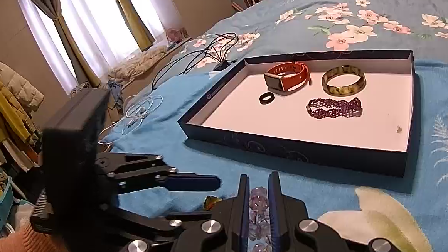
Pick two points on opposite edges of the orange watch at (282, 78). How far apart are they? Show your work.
True size: about 6.9 cm
Edge pixels: (266, 84), (308, 70)
Apparent size = sqrt((308 - 266)^2 + (84 - 70)^2) = 44 px
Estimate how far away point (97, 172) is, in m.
0.179
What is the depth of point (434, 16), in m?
0.588
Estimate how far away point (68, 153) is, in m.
0.102
